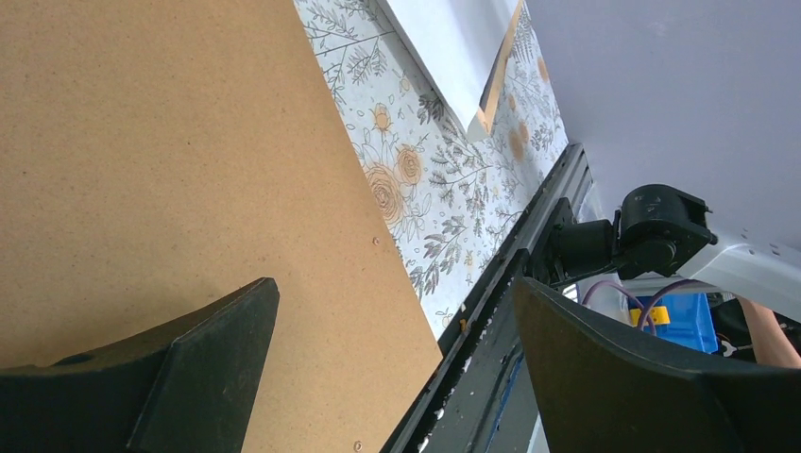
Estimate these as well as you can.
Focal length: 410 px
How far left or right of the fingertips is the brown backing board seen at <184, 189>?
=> Approximately 8.5 cm left.
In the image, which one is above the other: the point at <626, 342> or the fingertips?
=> The fingertips appear above the point at <626, 342> in the image.
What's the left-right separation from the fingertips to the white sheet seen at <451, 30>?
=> Close to 4.5 cm right.
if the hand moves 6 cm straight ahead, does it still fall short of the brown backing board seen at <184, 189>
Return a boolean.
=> false
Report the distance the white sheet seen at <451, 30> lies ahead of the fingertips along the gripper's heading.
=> Roughly 27.7 cm.
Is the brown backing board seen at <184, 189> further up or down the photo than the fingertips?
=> The brown backing board seen at <184, 189> is further up in the photo.
